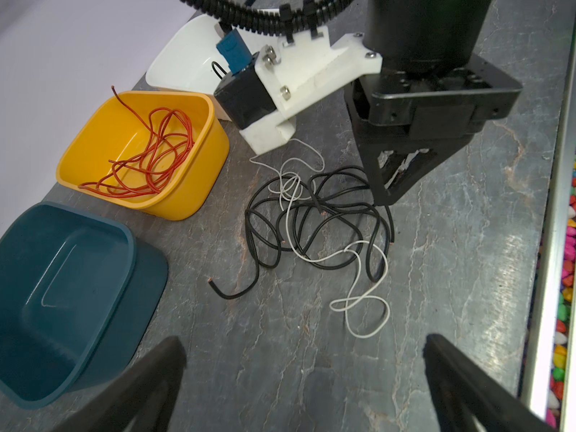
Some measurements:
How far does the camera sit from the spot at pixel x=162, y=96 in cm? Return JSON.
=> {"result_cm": 36.0}
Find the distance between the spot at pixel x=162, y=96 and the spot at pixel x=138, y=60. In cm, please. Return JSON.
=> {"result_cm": 31.6}
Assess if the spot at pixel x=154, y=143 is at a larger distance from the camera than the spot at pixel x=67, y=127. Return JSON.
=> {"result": false}
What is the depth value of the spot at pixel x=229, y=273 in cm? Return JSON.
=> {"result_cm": 28.3}
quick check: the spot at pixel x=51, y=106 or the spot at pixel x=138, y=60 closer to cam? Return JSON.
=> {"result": "spot at pixel x=51, y=106"}
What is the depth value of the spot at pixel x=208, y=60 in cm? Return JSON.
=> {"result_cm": 47.0}
